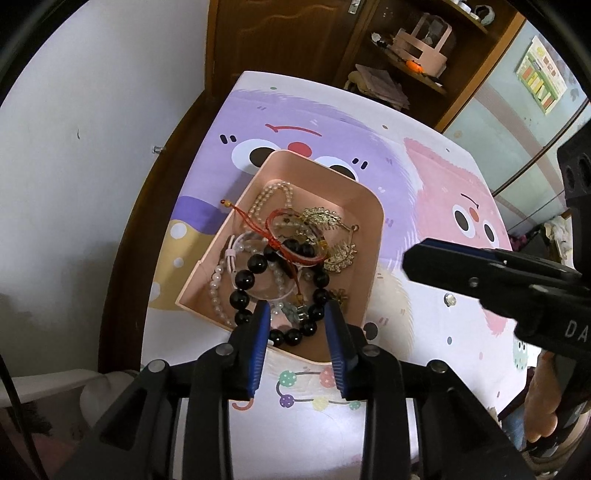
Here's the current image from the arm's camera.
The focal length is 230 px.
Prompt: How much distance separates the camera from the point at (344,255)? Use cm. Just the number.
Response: 22.7

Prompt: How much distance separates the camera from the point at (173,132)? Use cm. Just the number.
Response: 98.4

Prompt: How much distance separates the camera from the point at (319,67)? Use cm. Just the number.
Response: 109.4

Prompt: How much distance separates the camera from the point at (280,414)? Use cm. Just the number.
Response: 15.9

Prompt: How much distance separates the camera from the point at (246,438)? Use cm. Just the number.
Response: 14.3

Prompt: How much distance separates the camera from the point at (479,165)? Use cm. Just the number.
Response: 92.4

